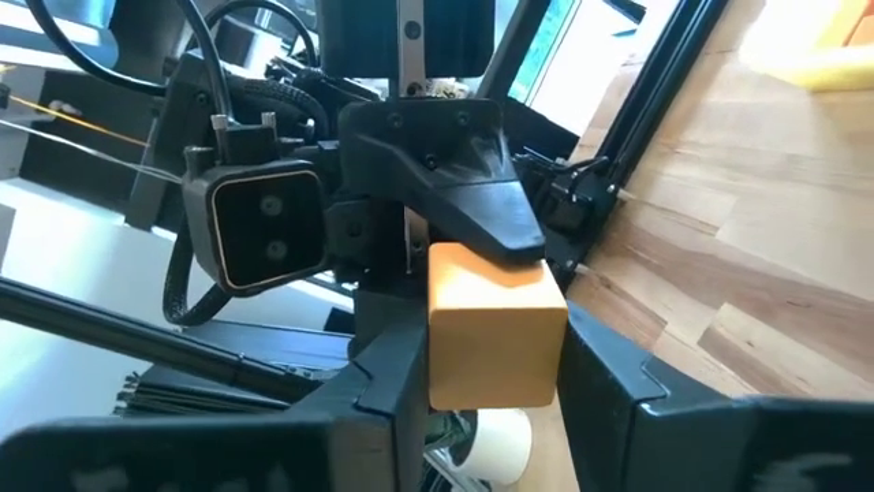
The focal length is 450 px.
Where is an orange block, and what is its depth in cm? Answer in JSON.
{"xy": [496, 305], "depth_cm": 9.2}
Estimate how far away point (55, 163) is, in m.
2.868
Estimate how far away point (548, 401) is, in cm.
10.1
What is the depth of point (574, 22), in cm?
305.5
